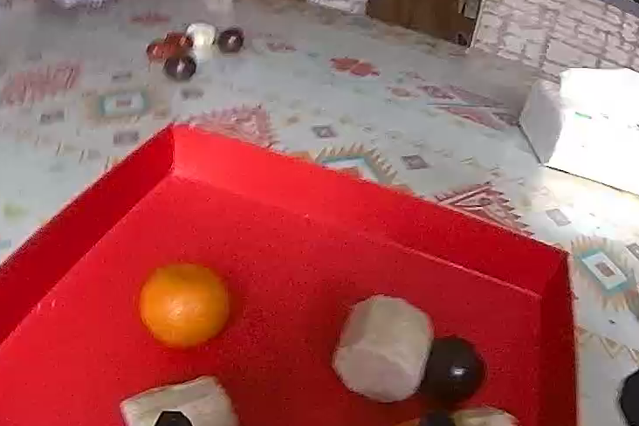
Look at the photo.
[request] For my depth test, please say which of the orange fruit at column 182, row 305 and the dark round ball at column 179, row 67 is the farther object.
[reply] The dark round ball.
